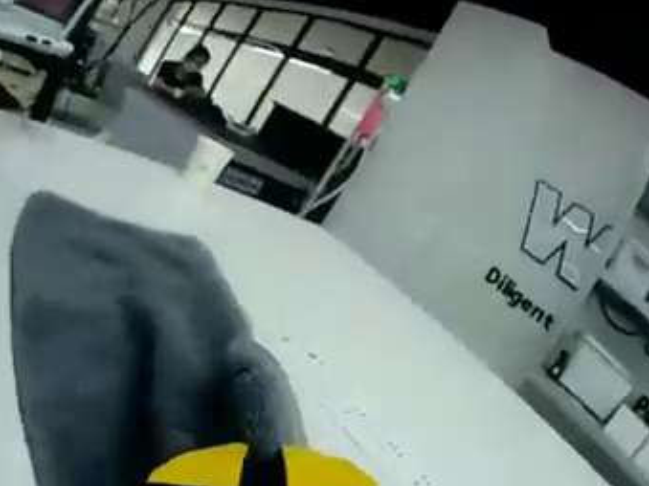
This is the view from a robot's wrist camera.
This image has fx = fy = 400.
Q1. Distance of the surface at (458, 108) from camera < 4 m? Yes or no?
A1. Yes

Q2. Find the depth of the towel at (117, 330). (Unit: meters) No need to be exact.
A2. About 0.2 m

Q3. Is the surface at (464, 14) nearer than 3.3 m to the camera or not? Yes or no?
A3. Yes

Q4. How far is the surface at (228, 39) from where the picture was taken in meters? No need to be exact.
A4. About 5.1 m

Q5. What's the depth of the surface at (387, 41) in this frame in meters? No need to be exact.
A5. About 3.7 m

Q6. Looking at this photo, is the surface at (0, 416) farther from the camera than the surface at (514, 280)? Yes or no?
A6. No

Q7. What's the straight distance from the surface at (0, 416) over to the towel at (117, 330) in meters? No need to be exact.
A7. About 0.1 m

